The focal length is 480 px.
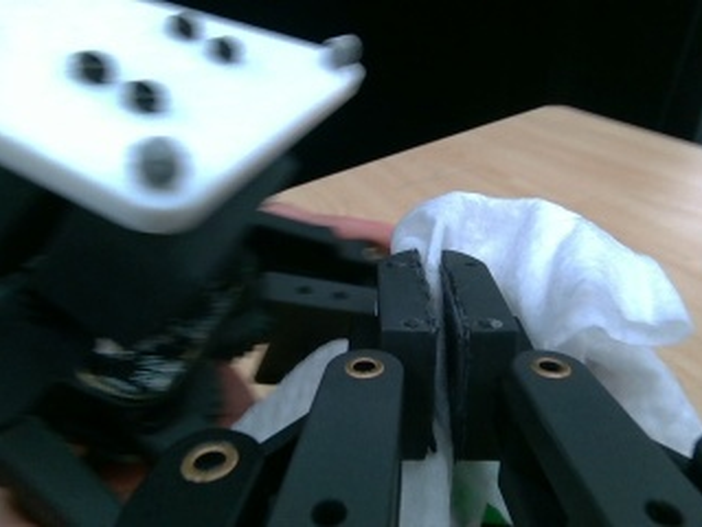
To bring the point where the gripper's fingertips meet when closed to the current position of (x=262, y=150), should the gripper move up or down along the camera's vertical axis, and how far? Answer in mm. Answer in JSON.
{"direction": "up", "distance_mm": 20}

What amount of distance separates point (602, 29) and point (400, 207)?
1.142 m

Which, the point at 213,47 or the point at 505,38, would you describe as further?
the point at 505,38

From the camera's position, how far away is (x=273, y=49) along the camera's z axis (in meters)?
0.072

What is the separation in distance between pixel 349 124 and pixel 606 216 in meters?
0.821

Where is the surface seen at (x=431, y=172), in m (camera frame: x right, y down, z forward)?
(0.082, -0.093, 0.482)

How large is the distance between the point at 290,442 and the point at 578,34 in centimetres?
148.9

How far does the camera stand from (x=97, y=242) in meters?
0.059

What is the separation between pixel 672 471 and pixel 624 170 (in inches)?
17.80

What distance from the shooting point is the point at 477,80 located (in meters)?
1.295

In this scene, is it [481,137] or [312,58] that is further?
[481,137]

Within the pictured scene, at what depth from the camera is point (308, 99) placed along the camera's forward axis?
0.220 feet

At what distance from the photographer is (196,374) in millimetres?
89

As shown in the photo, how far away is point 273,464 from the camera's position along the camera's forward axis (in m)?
0.074

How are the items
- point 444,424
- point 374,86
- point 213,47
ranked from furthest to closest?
point 374,86 → point 444,424 → point 213,47

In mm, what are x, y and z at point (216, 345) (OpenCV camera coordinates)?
(-25, 16, 93)

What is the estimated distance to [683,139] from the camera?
3.992ft

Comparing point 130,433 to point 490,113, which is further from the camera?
point 490,113

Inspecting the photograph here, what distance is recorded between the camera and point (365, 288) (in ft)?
0.418

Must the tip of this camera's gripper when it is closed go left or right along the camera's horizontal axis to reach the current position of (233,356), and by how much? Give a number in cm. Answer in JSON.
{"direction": "left", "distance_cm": 4.1}

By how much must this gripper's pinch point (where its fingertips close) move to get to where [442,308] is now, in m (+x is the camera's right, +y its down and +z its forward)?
(0.004, 0.004, 0.001)

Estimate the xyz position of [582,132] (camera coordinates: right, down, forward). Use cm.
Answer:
(26.2, -14.8, 51.8)

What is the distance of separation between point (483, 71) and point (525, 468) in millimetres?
1379

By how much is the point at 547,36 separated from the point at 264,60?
154.4 cm

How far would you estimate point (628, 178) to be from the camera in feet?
1.381

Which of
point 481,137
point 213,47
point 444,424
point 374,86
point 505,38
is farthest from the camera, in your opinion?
point 505,38

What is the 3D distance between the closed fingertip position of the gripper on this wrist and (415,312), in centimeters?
1.4
